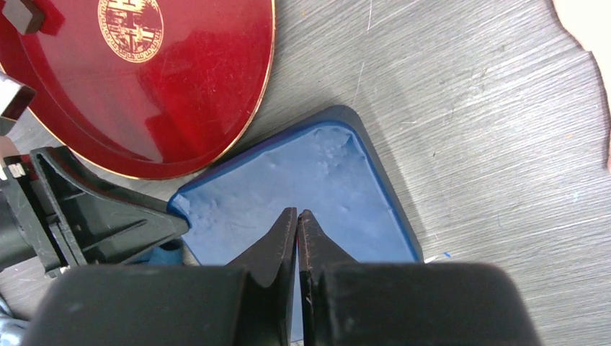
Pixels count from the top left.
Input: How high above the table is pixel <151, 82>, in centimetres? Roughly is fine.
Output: 0 cm
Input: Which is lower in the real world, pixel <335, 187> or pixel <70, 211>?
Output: pixel <335, 187>
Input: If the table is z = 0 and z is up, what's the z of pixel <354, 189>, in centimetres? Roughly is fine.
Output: 5 cm
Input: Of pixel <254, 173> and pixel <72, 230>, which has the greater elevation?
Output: pixel <72, 230>
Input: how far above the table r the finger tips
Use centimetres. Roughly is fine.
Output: 15 cm
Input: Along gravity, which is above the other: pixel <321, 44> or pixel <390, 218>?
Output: pixel <390, 218>
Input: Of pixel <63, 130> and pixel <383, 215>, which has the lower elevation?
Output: pixel <63, 130>
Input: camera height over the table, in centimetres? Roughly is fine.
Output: 28 cm
